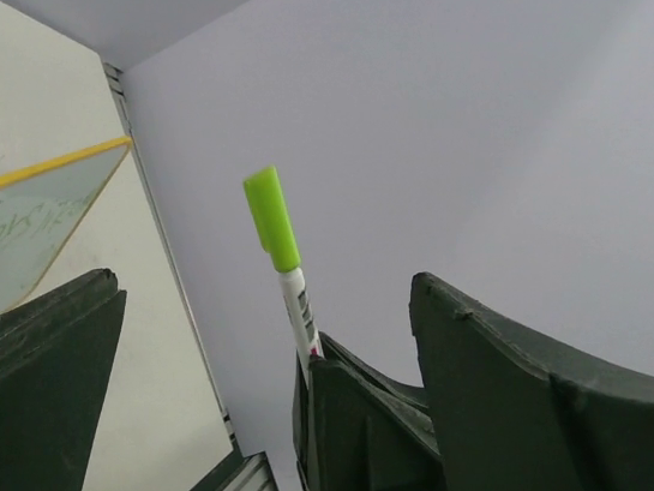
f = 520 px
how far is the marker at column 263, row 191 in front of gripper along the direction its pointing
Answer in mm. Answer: Around 47 mm
